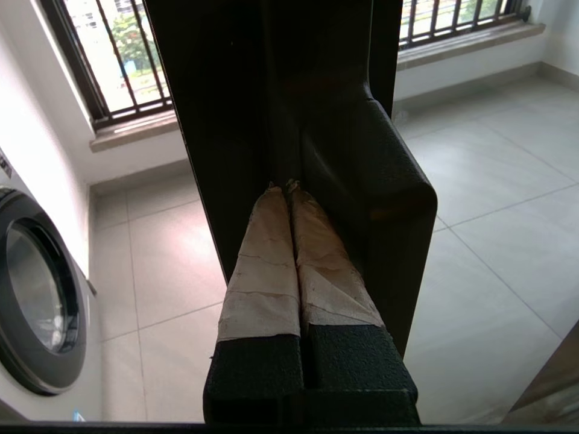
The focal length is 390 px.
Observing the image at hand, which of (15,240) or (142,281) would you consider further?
(142,281)

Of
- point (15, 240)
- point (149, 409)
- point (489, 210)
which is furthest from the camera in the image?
point (489, 210)

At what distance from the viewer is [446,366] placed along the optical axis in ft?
3.757

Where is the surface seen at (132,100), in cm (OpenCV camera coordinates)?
(-76.7, -57.1, 184.7)

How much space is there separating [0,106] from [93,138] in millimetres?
580

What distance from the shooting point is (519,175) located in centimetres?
164.0

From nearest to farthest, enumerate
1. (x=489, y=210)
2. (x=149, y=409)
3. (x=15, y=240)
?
(x=15, y=240) < (x=149, y=409) < (x=489, y=210)

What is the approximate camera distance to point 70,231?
1.474 meters

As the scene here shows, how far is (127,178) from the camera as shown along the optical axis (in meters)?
1.870

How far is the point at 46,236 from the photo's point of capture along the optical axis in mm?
981

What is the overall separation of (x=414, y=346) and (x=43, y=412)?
0.977 m

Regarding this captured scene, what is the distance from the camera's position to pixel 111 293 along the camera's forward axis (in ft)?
4.720

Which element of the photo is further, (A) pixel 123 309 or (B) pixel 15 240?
(A) pixel 123 309

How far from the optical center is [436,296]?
1.300 metres

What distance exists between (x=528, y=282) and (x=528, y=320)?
0.468 feet

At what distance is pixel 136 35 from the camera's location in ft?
5.553

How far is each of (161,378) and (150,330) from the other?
187 millimetres

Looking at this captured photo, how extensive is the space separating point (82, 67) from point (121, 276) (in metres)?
0.967

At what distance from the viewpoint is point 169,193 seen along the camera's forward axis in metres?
1.784

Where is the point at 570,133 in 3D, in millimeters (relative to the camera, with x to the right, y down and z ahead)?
(1203, -360, 1790)

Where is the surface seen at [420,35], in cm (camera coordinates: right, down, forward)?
(62.5, -87.9, 195.4)

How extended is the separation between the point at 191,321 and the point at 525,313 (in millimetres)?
1068

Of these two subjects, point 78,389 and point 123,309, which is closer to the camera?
point 78,389
